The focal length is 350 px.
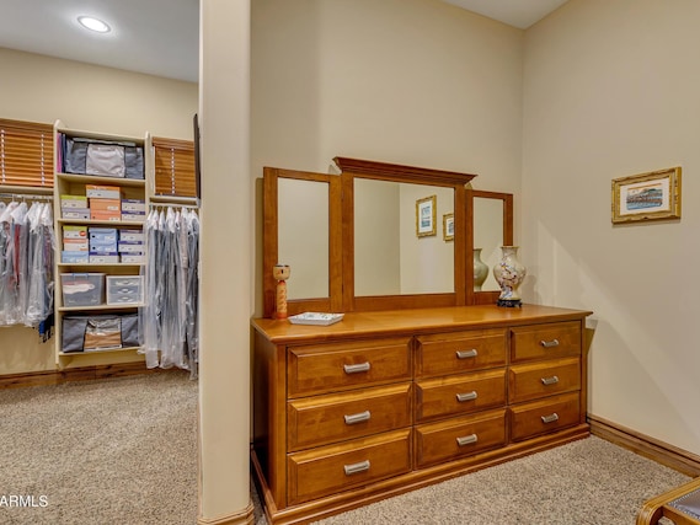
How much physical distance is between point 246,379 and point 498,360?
1.36 meters

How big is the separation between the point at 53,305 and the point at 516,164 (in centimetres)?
407

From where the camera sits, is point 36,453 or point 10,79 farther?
point 10,79

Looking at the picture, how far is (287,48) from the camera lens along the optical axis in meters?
2.10

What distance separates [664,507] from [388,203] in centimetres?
186

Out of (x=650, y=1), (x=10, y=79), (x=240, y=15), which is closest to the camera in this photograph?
(x=240, y=15)

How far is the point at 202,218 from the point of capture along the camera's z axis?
1.42 metres

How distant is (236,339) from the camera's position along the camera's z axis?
4.76ft

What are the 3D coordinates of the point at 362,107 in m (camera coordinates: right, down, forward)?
(0.08, -1.02, 2.31)

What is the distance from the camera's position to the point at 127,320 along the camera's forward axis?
328 cm

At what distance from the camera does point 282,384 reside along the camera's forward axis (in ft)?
4.84

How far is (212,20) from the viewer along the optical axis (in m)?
1.40

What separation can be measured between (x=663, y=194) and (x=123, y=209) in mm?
4120

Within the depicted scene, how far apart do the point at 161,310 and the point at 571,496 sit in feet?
10.3

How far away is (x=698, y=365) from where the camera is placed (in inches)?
72.6

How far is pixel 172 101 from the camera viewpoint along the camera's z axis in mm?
3706

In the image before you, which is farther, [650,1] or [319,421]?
[650,1]

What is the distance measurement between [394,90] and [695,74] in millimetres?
1651

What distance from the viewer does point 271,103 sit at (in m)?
2.06

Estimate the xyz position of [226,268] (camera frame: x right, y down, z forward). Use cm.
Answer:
(-50, 2, 143)

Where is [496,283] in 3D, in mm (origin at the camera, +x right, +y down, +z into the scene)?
(1127, 160, 2688)

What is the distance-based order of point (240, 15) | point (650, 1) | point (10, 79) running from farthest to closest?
point (10, 79) → point (650, 1) → point (240, 15)

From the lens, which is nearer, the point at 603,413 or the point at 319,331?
the point at 319,331
